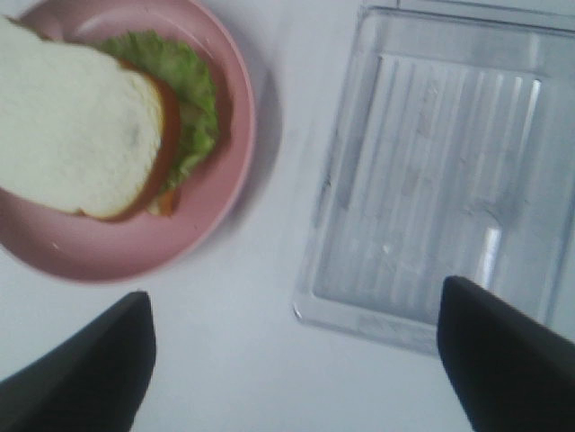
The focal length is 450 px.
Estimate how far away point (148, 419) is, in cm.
31.0
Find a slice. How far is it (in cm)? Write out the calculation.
Position in the image: (91, 125)
Opposite edges: (46, 205), (99, 52)
Span in the image = sqrt((99 - 46)**2 + (205 - 52)**2) = 162 px
Real span ~ 9.6 cm
Distance from the camera = focal length * real span / span in the image = 450 * 9.6 / 162 = 26.7 cm
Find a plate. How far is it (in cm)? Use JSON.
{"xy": [83, 249], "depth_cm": 31.2}
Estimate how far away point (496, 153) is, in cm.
28.7
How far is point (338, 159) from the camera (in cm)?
30.1
